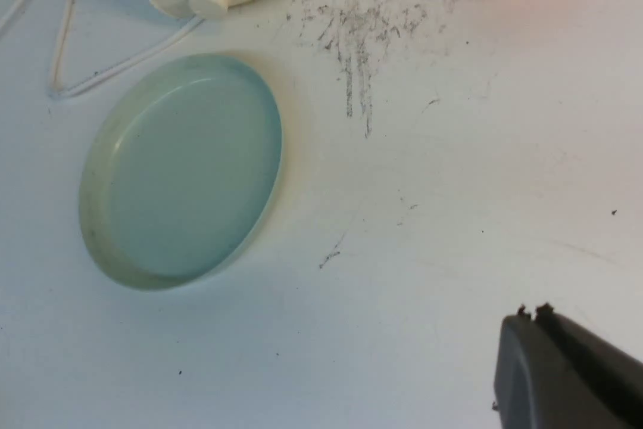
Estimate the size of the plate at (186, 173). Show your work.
True size ~ 18.6 cm
Edge pixels: (139, 289), (223, 55)
Size in pixels = sqrt((223 - 139)**2 + (289 - 55)**2) = 249 px
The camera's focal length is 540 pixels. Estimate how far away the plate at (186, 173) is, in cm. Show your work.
Distance from the camera = focal length * true size / size in pixels = 540 * 18.6 / 249 = 40.3 cm
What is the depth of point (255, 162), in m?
0.38
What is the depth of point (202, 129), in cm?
41.3
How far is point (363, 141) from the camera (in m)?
0.36
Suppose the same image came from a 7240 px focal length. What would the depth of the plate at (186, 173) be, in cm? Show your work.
Distance from the camera = focal length * true size / size in pixels = 7240 * 18.6 / 249 = 540.8 cm
